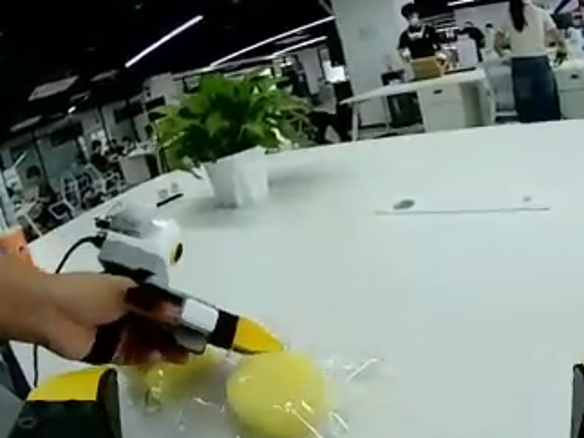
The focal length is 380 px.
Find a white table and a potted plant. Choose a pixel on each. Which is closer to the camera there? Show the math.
White table: at (525, 285), depth ≈ 36.4 cm
Potted plant: at (232, 131), depth ≈ 83.3 cm
Depths: 36.4 < 83.3
Closer to the camera: white table
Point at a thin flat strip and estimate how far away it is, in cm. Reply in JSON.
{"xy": [467, 207], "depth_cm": 58.4}
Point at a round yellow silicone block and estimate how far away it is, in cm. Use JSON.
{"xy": [277, 397], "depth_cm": 25.2}
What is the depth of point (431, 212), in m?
0.60
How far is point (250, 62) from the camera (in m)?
5.57
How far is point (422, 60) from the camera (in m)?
3.94
